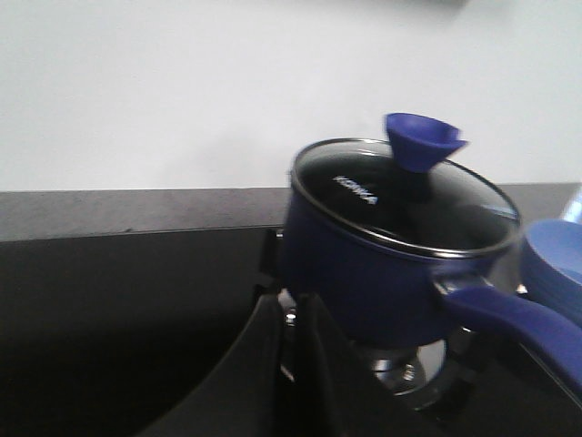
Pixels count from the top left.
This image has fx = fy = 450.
Is the separation between the point at (375, 98) and the camera under 100 centimeters?
Yes.

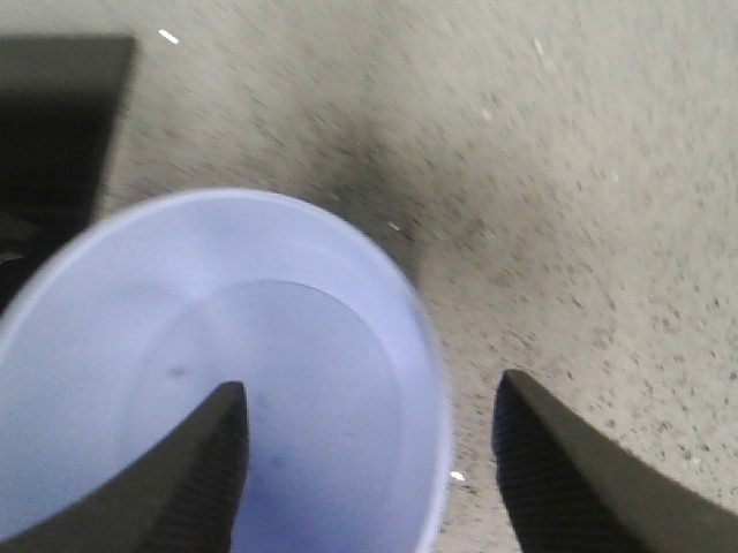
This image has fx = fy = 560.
Is the separation between the point at (75, 40) and the camera under 50 centimeters?
Yes.

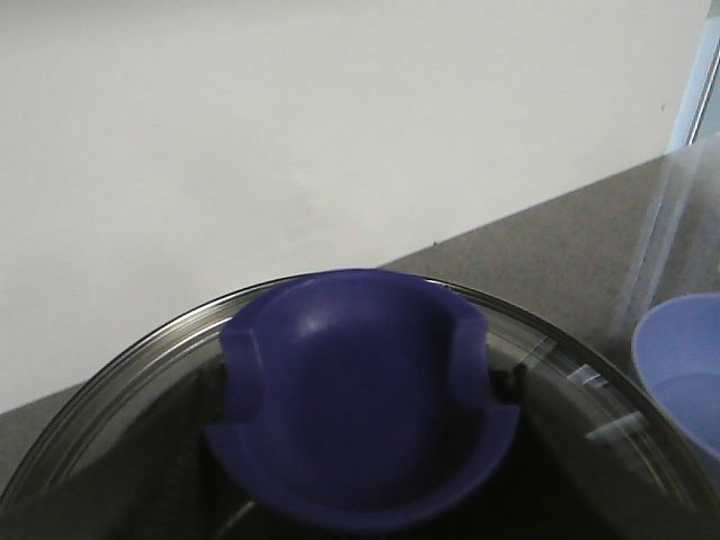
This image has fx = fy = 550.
Is the separation between the point at (585, 69) and the camera under 30 centimeters?
No.

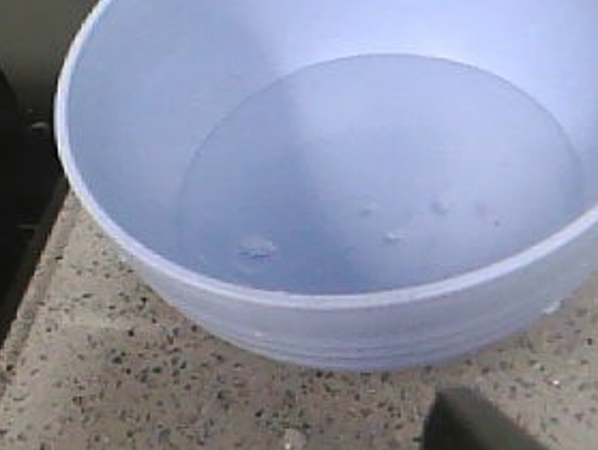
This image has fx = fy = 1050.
Is the separation between the point at (146, 65) and the camera under 10 centimeters?
No.

